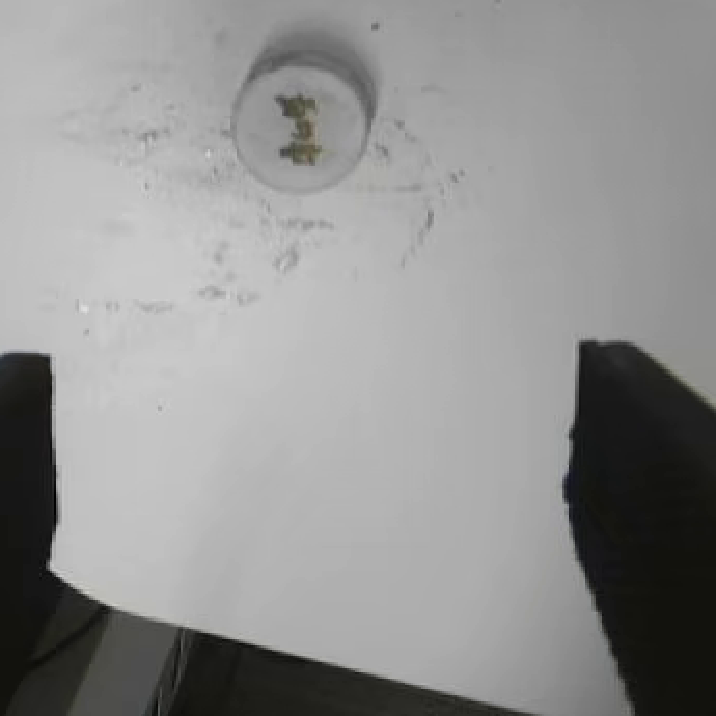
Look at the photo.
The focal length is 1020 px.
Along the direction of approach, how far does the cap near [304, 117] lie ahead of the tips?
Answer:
roughly 0.096 m
